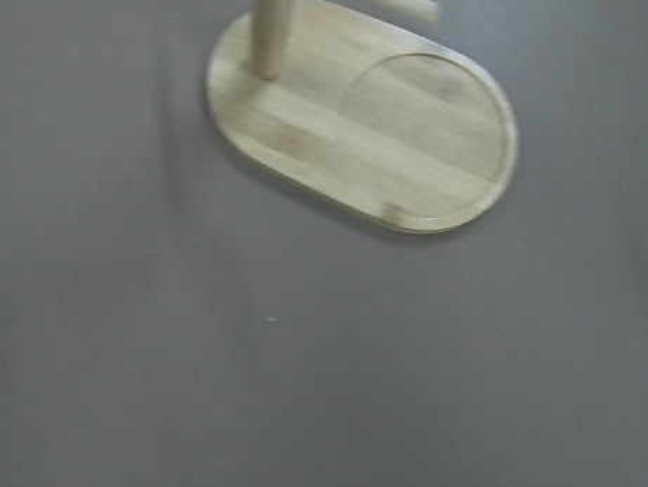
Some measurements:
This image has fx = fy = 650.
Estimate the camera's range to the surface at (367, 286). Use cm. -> 42.4
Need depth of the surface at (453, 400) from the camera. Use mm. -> 413
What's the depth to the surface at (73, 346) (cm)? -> 39.2
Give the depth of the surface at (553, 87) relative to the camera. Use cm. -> 47.7
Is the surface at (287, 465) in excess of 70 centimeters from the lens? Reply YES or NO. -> NO
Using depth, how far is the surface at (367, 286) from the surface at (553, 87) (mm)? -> 208
